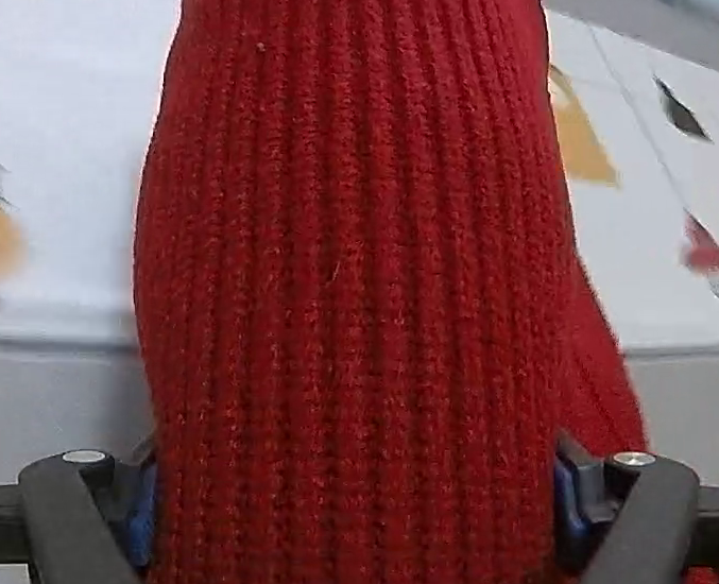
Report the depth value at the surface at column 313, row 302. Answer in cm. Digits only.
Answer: 11.7
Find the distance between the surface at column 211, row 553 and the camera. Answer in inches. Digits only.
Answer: 4.2
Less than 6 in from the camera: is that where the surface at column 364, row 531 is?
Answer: Yes
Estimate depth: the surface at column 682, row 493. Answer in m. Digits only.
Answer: 0.093
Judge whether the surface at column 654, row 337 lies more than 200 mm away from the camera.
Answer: Yes
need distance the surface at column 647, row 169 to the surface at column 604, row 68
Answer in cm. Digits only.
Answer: 11.0
